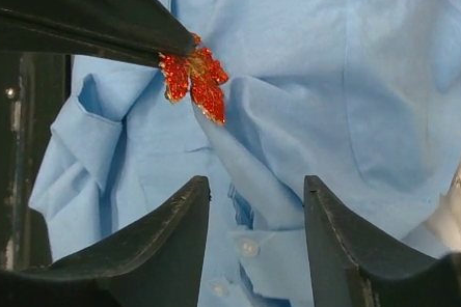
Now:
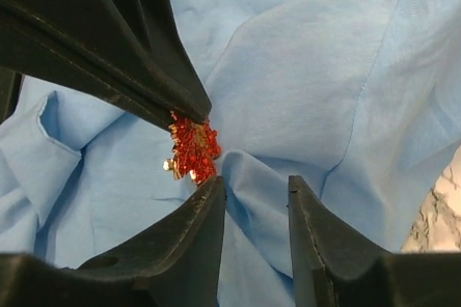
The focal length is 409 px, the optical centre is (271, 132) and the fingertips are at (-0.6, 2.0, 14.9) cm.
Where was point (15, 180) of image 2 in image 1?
[72, 155]
